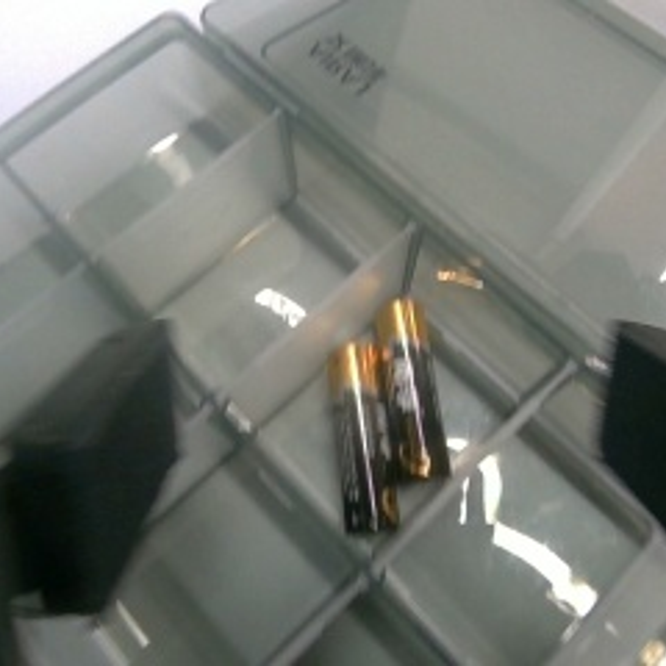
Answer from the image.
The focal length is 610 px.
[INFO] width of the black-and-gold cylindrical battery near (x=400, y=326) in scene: 1.3cm
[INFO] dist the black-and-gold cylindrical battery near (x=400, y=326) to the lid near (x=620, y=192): 8.7cm
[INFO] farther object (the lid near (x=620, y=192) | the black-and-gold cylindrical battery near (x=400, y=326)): the lid
